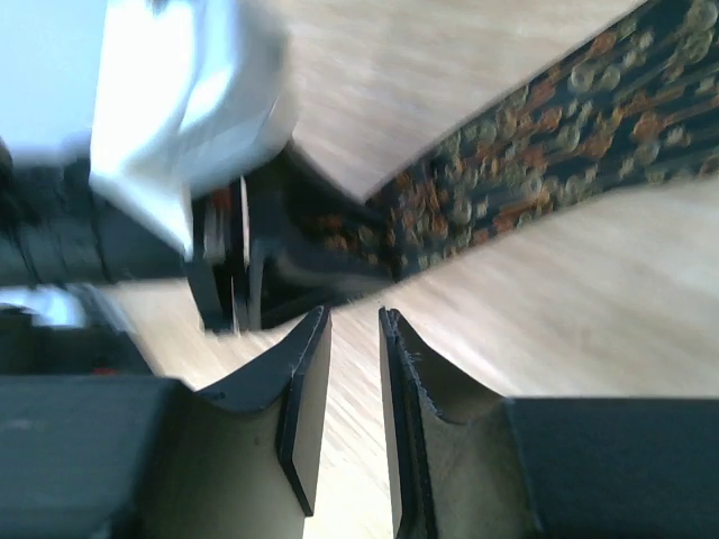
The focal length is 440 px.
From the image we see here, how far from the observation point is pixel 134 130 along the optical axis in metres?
0.106

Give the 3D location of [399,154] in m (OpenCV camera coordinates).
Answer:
(0.023, -0.069, 0.266)

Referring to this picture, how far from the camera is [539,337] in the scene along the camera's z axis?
8.18 inches

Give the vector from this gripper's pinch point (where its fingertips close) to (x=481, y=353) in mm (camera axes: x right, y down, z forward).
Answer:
(65, 25, 76)

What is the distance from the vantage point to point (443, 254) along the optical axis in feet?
0.776

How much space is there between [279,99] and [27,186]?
0.354 feet

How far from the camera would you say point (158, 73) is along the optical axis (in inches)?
3.96

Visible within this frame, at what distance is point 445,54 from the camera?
0.249m

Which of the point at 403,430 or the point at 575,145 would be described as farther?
the point at 575,145

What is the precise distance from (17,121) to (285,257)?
0.674 metres

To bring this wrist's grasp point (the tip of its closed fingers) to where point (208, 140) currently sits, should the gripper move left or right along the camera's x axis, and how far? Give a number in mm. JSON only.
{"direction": "left", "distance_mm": 37}

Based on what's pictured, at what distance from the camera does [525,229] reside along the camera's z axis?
0.215 m

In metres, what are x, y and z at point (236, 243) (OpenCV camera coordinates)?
(-0.051, -0.011, 0.181)

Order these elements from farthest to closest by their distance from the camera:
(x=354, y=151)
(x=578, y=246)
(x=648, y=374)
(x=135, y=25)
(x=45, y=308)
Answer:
1. (x=45, y=308)
2. (x=354, y=151)
3. (x=578, y=246)
4. (x=648, y=374)
5. (x=135, y=25)

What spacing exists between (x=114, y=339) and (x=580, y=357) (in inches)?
19.08

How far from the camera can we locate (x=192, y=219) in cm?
14.5

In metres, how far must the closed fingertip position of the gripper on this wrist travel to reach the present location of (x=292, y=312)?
0.088

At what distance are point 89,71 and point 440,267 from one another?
663 mm

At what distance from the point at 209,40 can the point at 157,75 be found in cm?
1.5

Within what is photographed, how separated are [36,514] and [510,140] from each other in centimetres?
22.7

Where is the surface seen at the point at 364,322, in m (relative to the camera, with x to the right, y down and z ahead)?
(0.002, 0.034, 0.276)

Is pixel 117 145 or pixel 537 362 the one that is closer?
pixel 117 145

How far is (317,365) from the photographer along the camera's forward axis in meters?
0.106

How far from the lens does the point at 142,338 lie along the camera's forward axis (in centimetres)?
46.9

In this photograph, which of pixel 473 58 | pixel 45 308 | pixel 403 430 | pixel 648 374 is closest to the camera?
pixel 403 430

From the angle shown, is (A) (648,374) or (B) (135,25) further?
(A) (648,374)

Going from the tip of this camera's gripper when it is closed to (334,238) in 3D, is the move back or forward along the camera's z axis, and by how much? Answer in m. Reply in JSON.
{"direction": "forward", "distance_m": 0.092}
